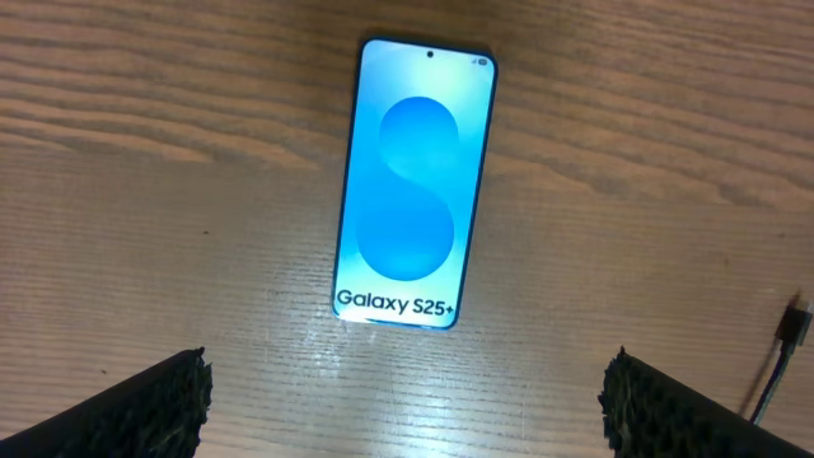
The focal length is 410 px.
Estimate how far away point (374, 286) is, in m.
0.24
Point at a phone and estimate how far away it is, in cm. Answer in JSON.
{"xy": [425, 84], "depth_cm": 22.1}
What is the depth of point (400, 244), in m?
0.23
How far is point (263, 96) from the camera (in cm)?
22.6
